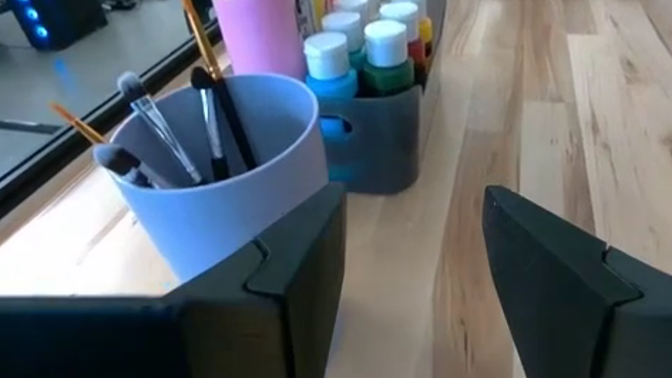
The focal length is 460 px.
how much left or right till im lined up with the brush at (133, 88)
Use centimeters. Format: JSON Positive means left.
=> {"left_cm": 9.8}
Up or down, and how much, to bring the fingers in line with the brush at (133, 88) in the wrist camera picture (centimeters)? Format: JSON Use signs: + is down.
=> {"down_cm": -1.4}
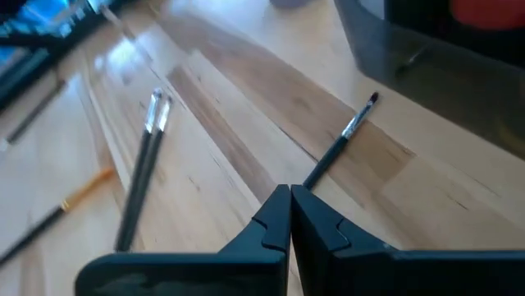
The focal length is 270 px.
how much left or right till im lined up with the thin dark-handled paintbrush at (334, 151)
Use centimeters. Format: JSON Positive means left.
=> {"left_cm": -3.2}
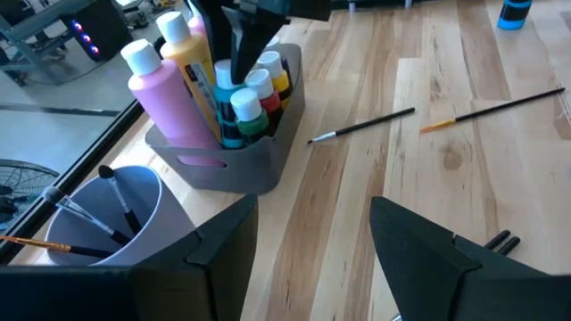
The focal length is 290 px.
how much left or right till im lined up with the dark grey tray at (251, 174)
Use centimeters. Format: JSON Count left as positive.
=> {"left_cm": 4.8}
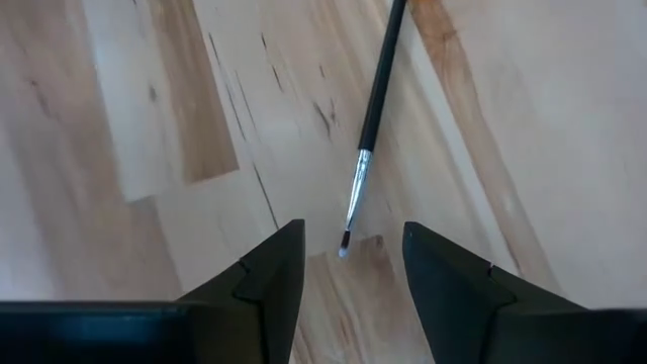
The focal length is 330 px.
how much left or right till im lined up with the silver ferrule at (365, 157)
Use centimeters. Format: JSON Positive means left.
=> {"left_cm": -0.5}
